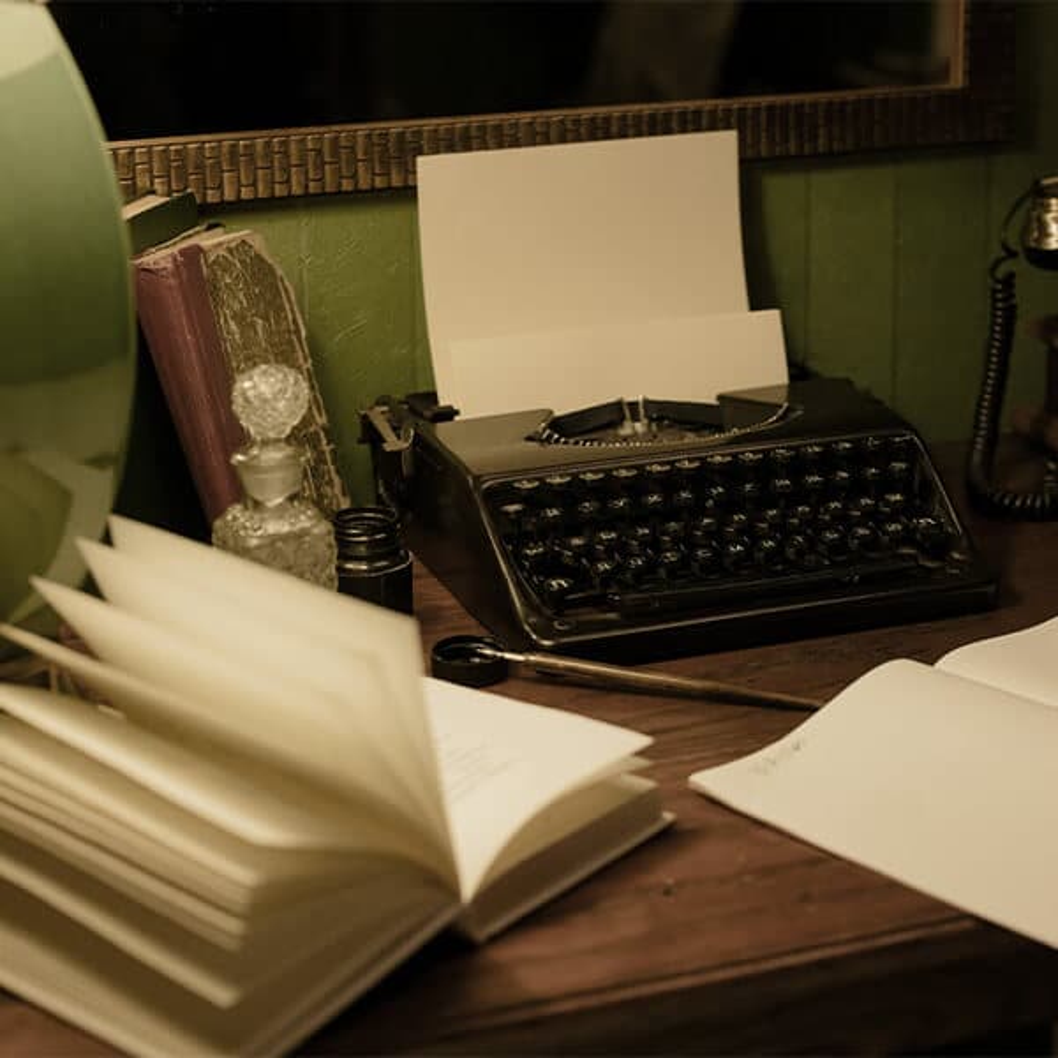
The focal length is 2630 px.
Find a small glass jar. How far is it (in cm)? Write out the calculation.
Location: (372, 558)
Edges: (353, 508), (394, 609)
Size in the image = sqrt((394 - 353)**2 + (609 - 508)**2) = 109 px
Actual size ~ 6.2 cm
Depth = focal length * actual size / size in the image = 2630 * 6.2 / 109 = 149.6 cm
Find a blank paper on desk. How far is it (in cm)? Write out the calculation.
Location: (577, 245)
Edges: (425, 274), (736, 214)
Size in the image = sqrt((736 - 425)**2 + (274 - 214)**2) = 317 px
Actual size ~ 20.8 cm
Depth = focal length * actual size / size in the image = 2630 * 20.8 / 317 = 172.6 cm
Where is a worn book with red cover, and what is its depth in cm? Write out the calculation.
Location: (216, 344)
Edges: (187, 235), (325, 514)
Size in the image = sqrt((325 - 187)**2 + (514 - 235)**2) = 311 px
Actual size ~ 18.4 cm
Depth = focal length * actual size / size in the image = 2630 * 18.4 / 311 = 155.6 cm
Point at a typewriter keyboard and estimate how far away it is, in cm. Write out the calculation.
Location: (723, 526)
Edges: (501, 543), (949, 508)
Size in the image = sqrt((949 - 501)**2 + (543 - 508)**2) = 449 px
Actual size ~ 26.3 cm
Depth = focal length * actual size / size in the image = 2630 * 26.3 / 449 = 154.1 cm
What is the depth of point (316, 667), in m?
1.113
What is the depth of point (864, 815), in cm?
129.7
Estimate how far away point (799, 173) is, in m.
1.841
